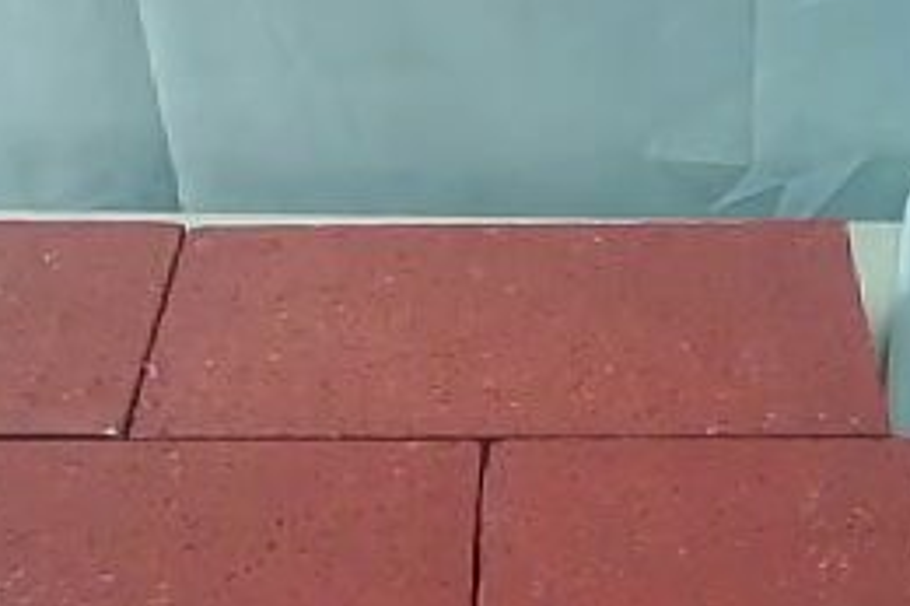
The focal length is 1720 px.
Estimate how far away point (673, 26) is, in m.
0.69
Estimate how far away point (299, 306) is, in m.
0.58
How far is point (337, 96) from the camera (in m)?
0.72
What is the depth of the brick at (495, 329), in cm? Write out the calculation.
Physical size ≈ 23.2 cm
Endpoints: (161, 333), (865, 326)
Size in pixels = √((865 - 161)² + (333 - 326)²) = 704 px
Distance = focal length · physical size / size in pixels = 1720 · 23.2 / 704 = 56.7 cm
